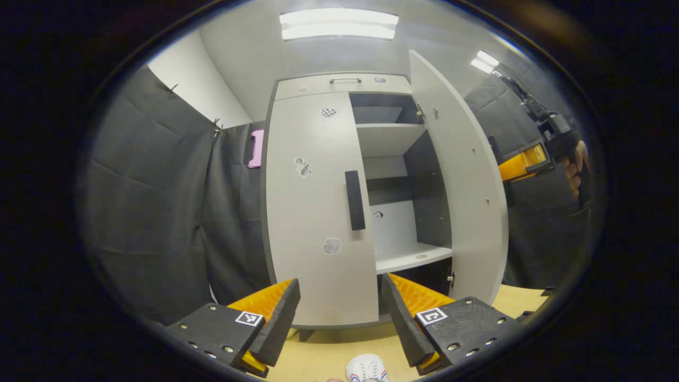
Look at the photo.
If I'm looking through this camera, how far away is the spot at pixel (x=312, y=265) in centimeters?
The spot at pixel (x=312, y=265) sits about 38.9 cm away.
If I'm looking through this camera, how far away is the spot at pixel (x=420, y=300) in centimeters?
The spot at pixel (x=420, y=300) sits about 8.6 cm away.
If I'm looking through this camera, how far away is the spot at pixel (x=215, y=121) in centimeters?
The spot at pixel (x=215, y=121) sits about 100.6 cm away.
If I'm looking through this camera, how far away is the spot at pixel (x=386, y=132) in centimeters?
The spot at pixel (x=386, y=132) sits about 52.8 cm away.
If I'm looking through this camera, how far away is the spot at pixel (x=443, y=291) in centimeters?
The spot at pixel (x=443, y=291) sits about 40.8 cm away.
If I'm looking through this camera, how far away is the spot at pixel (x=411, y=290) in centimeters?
The spot at pixel (x=411, y=290) sits about 10.2 cm away.
